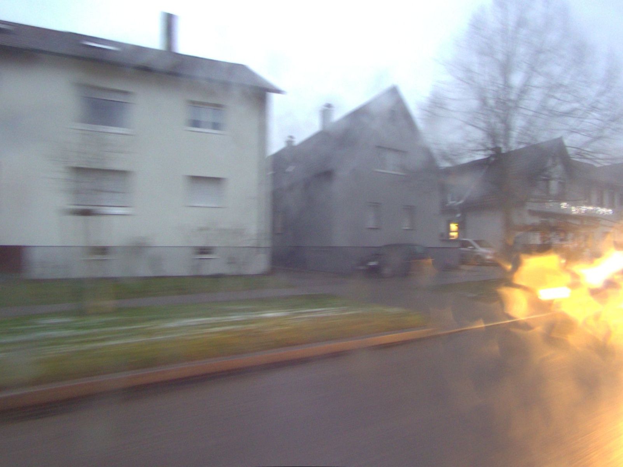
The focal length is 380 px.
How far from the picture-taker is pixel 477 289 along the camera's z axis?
37.5ft

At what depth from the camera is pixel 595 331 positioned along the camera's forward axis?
22.5 ft

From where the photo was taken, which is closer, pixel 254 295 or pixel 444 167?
pixel 254 295

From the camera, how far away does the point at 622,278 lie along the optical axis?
6.69m

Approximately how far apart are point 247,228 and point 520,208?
20207mm

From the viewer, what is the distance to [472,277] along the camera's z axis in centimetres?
1431

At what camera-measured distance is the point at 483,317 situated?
7.93 m

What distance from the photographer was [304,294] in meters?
10.1

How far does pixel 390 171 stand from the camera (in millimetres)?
19654

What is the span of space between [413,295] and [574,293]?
153 inches

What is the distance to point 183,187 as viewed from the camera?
14248mm

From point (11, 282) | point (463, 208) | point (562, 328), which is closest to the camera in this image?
point (562, 328)

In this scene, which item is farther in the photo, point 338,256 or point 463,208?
point 463,208

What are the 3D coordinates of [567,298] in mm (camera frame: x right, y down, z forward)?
(4681, 1150, 7152)

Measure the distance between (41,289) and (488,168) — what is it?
15148 millimetres

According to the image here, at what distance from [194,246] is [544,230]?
21857mm

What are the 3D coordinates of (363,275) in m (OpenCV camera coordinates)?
(2.10, 1.63, 15.43)

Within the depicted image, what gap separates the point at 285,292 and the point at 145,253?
635cm

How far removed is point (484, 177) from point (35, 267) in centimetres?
1550

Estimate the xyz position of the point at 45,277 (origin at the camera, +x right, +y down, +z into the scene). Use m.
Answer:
(-8.51, 1.36, 12.03)

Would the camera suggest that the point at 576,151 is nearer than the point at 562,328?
No

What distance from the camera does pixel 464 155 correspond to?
13563mm

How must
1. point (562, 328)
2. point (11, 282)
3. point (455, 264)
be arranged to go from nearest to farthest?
point (562, 328), point (11, 282), point (455, 264)
